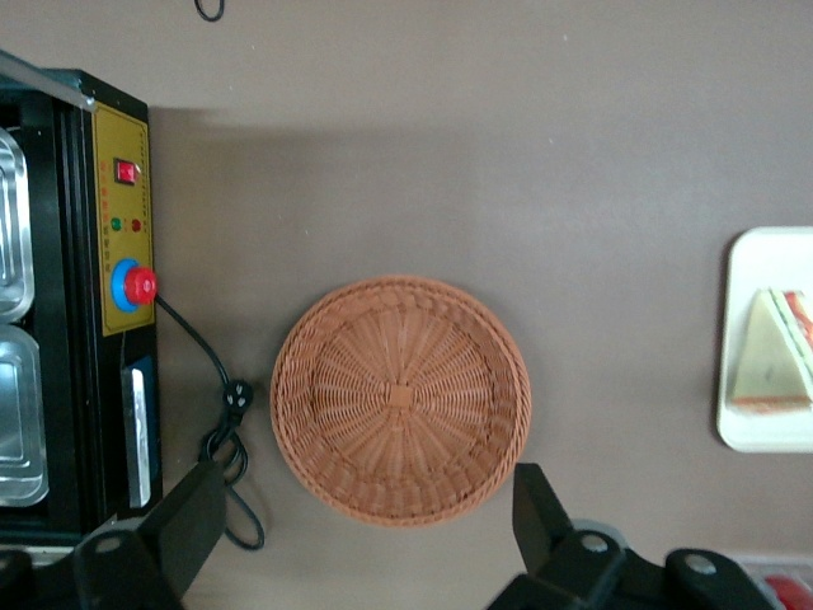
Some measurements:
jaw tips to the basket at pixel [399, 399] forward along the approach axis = 0.412 m
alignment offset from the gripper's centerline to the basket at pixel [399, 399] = Right: 0.002 m; down: 0.122 m
